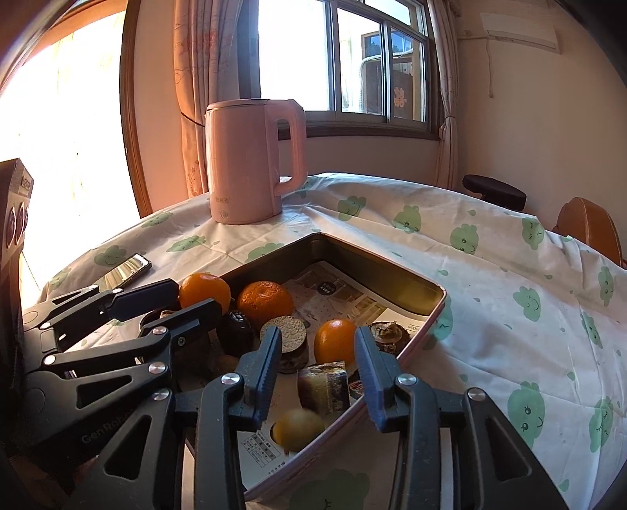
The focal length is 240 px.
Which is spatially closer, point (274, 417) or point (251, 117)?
point (274, 417)

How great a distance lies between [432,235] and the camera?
32.3cm

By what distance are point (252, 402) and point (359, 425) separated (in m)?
0.087

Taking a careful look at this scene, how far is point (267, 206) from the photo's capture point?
403 mm

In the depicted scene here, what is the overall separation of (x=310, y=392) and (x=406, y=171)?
6.417 feet

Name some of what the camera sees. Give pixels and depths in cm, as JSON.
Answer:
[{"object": "yellow fruit", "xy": [297, 427], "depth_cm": 10.5}]

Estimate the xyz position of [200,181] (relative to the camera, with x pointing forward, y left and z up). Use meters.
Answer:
(0.855, 0.473, 0.364)

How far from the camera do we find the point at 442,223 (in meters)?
0.315

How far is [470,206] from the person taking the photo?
0.308m

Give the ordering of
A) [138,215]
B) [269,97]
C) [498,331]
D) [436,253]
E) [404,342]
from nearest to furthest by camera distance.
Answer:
[404,342]
[498,331]
[436,253]
[138,215]
[269,97]

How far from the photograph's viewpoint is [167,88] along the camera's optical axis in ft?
2.046

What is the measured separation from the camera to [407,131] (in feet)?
5.060

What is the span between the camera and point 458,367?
0.513ft

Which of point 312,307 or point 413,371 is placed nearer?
point 413,371

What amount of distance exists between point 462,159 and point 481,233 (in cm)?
231.0

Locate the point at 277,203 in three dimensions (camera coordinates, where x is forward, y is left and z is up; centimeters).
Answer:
(41.8, 6.9, 11.9)

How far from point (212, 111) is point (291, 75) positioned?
3.537 feet

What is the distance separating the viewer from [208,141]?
1.101 feet
